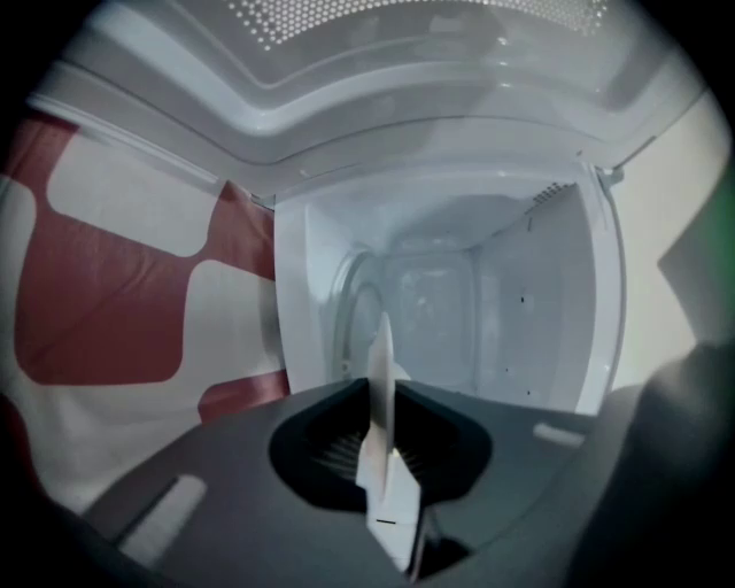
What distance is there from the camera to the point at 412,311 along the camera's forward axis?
1.123ft

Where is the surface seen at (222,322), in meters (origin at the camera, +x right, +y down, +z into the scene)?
(-0.090, 0.017, 0.086)

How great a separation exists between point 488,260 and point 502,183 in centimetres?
19.6

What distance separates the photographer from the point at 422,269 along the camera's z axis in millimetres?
335

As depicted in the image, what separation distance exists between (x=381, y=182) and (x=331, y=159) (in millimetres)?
32

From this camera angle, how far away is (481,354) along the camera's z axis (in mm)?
282

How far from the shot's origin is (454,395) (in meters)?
0.07

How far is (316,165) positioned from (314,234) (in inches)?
1.76

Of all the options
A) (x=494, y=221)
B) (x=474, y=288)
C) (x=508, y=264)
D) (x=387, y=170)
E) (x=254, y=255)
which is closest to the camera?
(x=387, y=170)

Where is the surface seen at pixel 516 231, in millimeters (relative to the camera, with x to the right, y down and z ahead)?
(162, -70, 153)

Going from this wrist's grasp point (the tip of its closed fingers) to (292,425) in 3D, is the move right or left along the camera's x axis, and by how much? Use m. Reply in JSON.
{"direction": "left", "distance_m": 0.036}

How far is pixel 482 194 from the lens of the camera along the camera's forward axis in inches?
3.82

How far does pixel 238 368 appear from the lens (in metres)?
0.09

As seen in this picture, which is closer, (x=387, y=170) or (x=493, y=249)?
(x=387, y=170)

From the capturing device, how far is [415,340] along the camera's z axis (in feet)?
1.12

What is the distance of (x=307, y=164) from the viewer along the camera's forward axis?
0.250ft

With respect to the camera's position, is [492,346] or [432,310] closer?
[492,346]

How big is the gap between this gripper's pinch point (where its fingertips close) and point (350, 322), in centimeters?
5.6

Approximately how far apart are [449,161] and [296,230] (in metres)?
0.10

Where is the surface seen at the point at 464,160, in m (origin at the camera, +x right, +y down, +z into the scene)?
(0.050, -0.071, 0.072)

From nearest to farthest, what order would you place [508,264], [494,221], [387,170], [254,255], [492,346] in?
[387,170]
[254,255]
[494,221]
[508,264]
[492,346]

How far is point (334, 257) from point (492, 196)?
126 mm

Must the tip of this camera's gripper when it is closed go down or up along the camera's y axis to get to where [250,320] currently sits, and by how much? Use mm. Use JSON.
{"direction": "up", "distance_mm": 34}

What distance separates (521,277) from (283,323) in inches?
10.16

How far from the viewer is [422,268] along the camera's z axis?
0.34 m

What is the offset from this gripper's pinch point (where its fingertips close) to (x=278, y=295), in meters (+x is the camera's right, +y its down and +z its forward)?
(-0.071, -0.052, 0.000)

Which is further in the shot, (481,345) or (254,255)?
(481,345)
